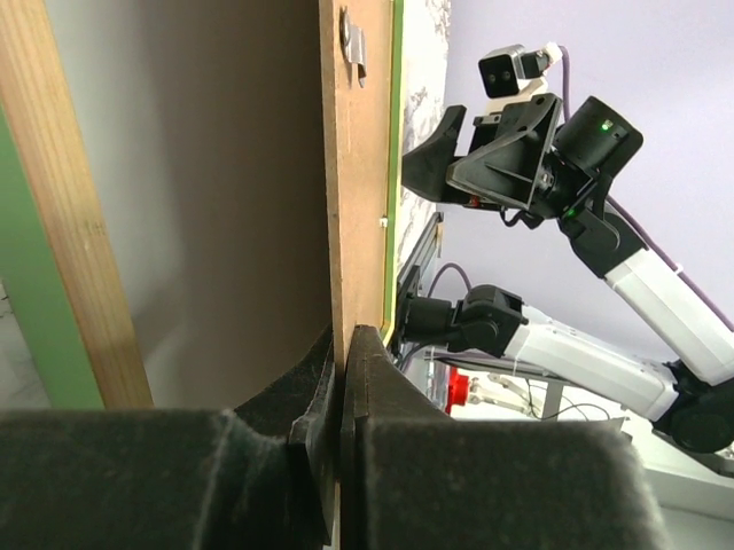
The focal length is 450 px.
Check whether the distance from the camera to the spot at pixel <689, 377> is below 30 inches. Write 1 for yes and 0 for no.
1
Now find how far the spot at pixel <665, 30> is from the spot at pixel <481, 175>. [inches]
19.6 inches
the depth at the spot at pixel <665, 30> (inches)?
24.7 inches
For this image, determine the depth of the spot at pixel <405, 226>. [inches]
22.1 inches
